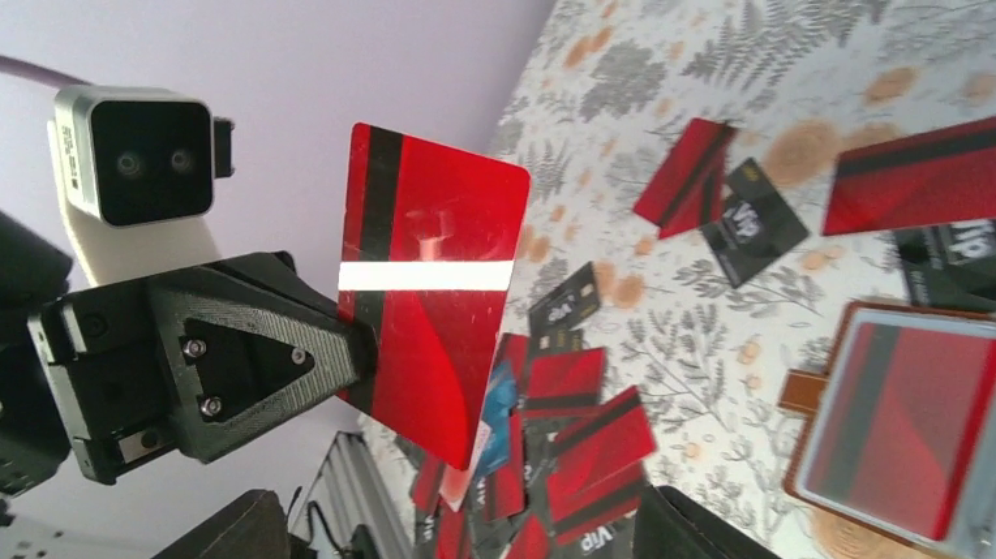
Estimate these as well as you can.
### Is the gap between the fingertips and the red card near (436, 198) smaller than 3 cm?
no

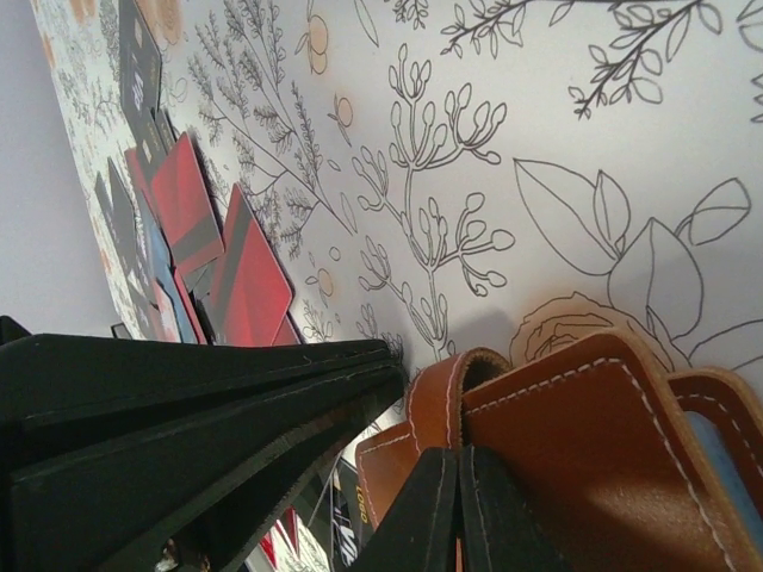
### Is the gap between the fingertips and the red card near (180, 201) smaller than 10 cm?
no

